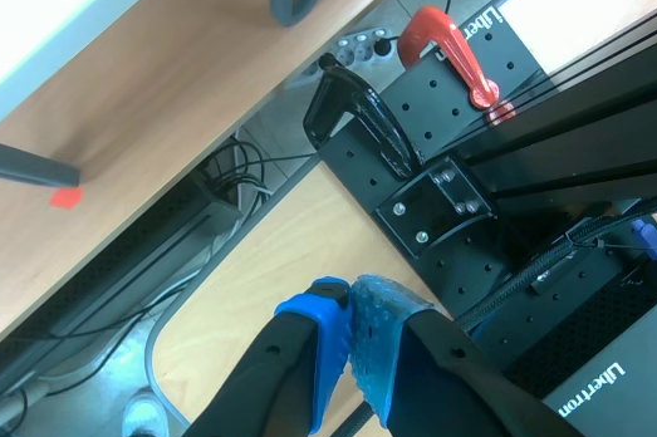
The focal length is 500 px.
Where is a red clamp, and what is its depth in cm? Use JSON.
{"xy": [449, 49], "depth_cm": 39.4}
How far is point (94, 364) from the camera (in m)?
1.158
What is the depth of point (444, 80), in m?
0.403
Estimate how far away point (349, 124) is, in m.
0.406
